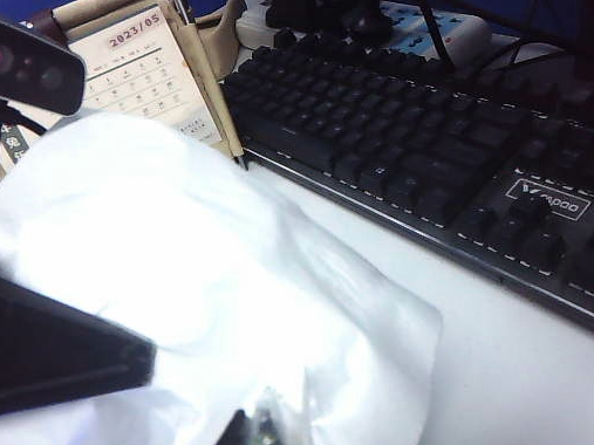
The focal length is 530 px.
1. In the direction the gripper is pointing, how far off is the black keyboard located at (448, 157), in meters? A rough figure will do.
Roughly 0.21 metres ahead of the tips.
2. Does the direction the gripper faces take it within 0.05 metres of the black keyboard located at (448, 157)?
No.
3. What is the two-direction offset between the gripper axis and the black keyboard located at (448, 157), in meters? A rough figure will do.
It's 0.09 metres to the right and 0.05 metres down in the gripper's frame.
